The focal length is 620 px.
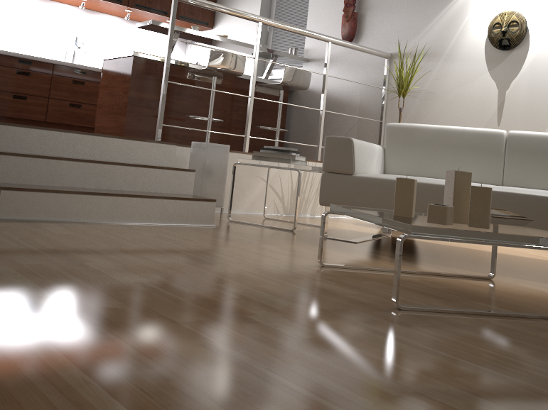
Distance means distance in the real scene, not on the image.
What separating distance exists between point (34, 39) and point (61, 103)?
3.26ft

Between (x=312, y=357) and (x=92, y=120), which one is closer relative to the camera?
(x=312, y=357)

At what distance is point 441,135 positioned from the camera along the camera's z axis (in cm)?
389

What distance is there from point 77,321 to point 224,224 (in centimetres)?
237

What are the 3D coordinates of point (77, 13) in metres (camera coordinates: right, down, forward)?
(-2.40, -2.32, 7.23)

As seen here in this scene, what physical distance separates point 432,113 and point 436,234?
3.49 m

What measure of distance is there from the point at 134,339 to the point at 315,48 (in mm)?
5388

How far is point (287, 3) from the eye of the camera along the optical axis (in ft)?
22.7

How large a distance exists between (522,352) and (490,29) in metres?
3.76

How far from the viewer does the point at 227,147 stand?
4.13 meters

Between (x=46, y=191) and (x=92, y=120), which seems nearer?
(x=46, y=191)

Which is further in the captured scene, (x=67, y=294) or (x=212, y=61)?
(x=212, y=61)

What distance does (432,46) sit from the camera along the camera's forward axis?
5.24m

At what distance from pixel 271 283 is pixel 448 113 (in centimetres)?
348

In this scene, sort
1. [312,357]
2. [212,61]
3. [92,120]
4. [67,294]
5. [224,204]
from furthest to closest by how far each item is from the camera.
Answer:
[92,120], [212,61], [224,204], [67,294], [312,357]

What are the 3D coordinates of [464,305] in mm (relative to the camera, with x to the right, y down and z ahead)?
(614, 315, 2146)

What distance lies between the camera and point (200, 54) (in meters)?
7.99

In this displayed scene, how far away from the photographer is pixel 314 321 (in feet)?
5.51

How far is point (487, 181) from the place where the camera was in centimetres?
373

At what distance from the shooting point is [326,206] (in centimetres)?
367

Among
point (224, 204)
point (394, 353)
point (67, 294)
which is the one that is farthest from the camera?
point (224, 204)

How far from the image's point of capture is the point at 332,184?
11.5 ft

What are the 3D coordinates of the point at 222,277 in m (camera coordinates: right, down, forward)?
(-0.17, 0.23, 2.11)
